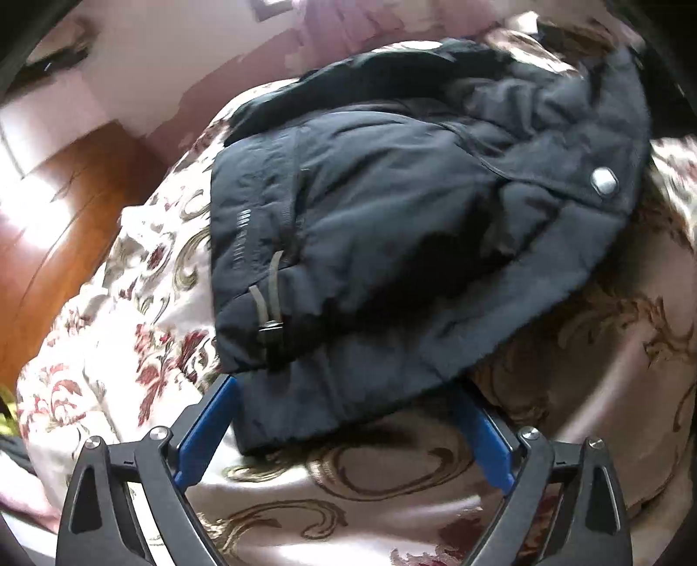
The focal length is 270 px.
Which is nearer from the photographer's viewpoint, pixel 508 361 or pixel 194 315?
pixel 508 361

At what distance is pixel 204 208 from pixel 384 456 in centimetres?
28.4

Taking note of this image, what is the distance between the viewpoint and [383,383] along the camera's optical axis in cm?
10.1

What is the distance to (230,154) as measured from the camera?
9.73 inches

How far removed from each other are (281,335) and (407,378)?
6.0 centimetres

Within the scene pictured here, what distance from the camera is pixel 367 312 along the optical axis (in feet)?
0.366

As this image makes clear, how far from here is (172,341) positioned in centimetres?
20.9

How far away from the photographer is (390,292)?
0.109 metres

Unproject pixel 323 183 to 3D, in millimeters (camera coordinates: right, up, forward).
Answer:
(-12, 69, 149)

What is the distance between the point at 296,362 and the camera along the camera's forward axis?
0.119 metres

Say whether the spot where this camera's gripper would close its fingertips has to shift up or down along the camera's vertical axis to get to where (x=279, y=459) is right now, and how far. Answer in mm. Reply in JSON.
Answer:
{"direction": "down", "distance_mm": 38}

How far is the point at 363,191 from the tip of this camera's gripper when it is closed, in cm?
9.2

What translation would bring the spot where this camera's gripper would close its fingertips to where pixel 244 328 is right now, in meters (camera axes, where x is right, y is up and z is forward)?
(-0.051, 0.020, 0.002)

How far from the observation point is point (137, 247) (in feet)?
1.405

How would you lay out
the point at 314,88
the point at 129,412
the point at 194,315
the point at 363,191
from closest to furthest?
the point at 363,191, the point at 129,412, the point at 194,315, the point at 314,88

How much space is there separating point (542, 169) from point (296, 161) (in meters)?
0.164

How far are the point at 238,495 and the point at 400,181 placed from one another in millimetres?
171

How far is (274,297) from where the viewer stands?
0.130 m

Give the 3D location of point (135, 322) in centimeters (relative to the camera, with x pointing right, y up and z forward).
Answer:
(-22.8, -2.4, 23.0)

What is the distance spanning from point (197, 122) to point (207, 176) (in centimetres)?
119.5

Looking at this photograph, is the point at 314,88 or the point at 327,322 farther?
the point at 314,88

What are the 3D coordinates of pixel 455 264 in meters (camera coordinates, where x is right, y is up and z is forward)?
(0.046, 0.015, 0.105)

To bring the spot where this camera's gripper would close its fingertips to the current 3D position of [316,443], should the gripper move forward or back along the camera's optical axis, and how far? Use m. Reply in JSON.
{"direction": "back", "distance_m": 0.024}

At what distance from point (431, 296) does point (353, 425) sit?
6.3cm

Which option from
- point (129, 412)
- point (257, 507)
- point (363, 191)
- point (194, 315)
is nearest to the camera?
point (257, 507)

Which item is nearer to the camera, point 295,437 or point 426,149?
point 295,437

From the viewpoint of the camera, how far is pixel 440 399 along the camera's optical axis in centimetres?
10.5
